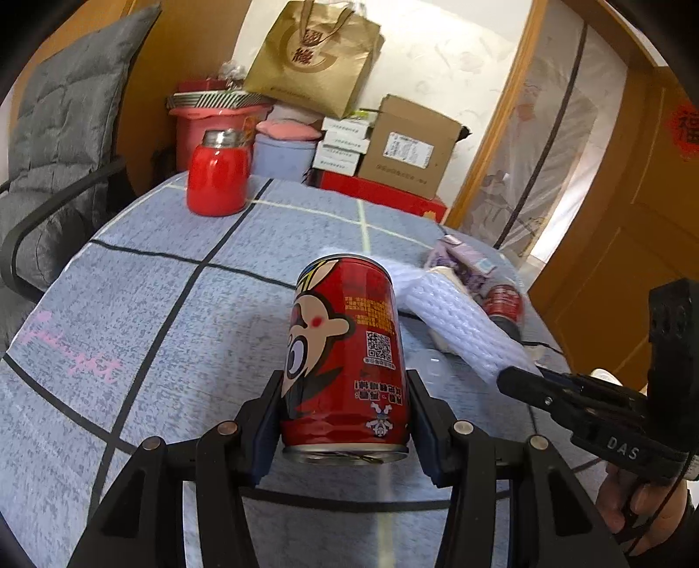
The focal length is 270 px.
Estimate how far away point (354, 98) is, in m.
0.58
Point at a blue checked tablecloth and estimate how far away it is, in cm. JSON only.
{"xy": [174, 315], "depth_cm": 16.9}
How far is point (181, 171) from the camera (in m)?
0.58
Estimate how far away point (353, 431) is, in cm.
7.6
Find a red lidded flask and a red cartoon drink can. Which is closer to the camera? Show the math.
Red lidded flask: pixel (216, 174), depth ≈ 25.6 cm
Red cartoon drink can: pixel (344, 349), depth ≈ 9.2 cm
Compare the depths: 9.2 < 25.6
Closer to the camera: red cartoon drink can
